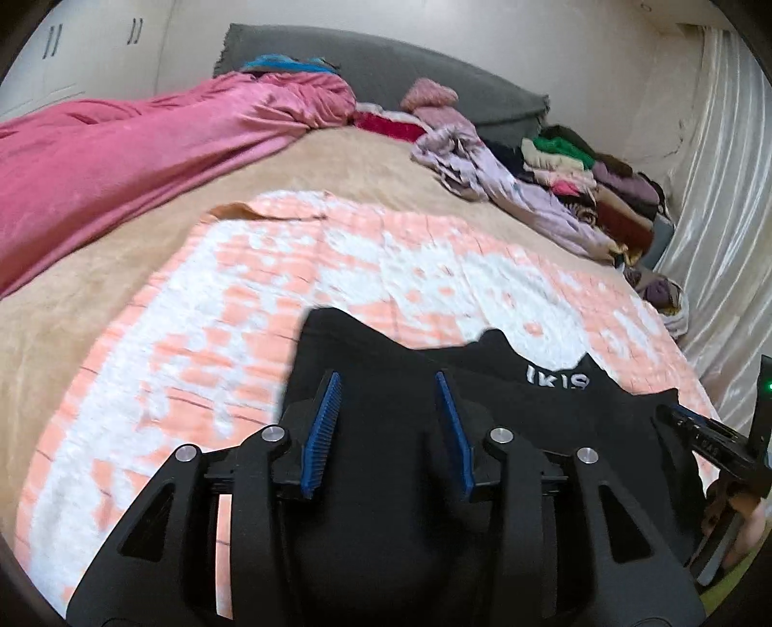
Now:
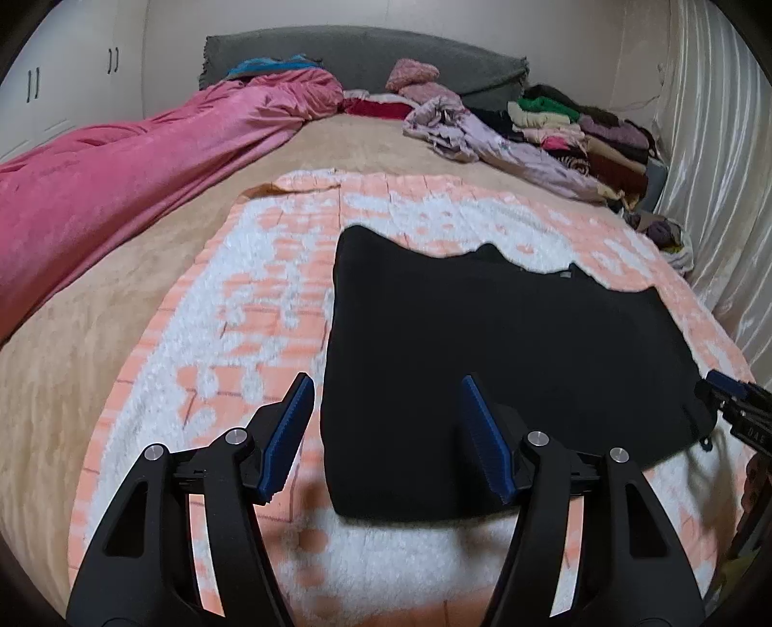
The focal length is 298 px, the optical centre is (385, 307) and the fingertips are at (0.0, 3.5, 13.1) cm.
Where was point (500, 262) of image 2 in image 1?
[504, 350]
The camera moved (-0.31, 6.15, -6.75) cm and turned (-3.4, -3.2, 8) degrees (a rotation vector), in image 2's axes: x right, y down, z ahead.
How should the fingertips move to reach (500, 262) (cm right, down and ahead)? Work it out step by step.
Same point in image 1: (504, 350)
Lens distortion: too large to triangulate
Depth by eye ~ 29.3 cm
Right of the camera ~ 12.0 cm
Down from the camera ~ -4.7 cm
Offset = (right, down, depth) - fingertips = (12.0, -4.7, 29.3) - (0.0, 3.5, 13.1) = (12.0, -8.2, 16.2) cm
Is that point where the fingertips would close? no
